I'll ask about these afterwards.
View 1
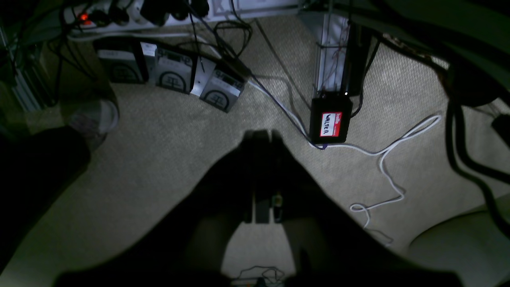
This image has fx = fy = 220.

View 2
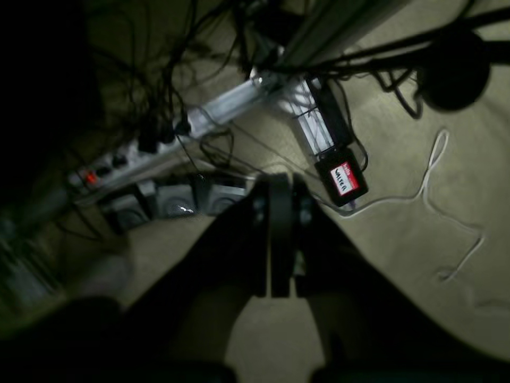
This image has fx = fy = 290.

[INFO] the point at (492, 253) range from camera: 39 centimetres
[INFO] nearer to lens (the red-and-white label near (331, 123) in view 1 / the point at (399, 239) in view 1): the red-and-white label near (331, 123) in view 1
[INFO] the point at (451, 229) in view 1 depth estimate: 91 centimetres
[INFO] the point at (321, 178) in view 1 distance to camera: 79 centimetres
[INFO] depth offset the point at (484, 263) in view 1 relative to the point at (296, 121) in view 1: 15 centimetres
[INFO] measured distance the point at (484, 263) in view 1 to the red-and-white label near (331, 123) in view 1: 85 centimetres
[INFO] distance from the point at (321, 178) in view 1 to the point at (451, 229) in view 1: 65 centimetres
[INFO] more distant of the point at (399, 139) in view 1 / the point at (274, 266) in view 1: the point at (274, 266) in view 1
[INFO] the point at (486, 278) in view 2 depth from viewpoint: 40 centimetres
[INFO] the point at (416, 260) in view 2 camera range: 38 centimetres
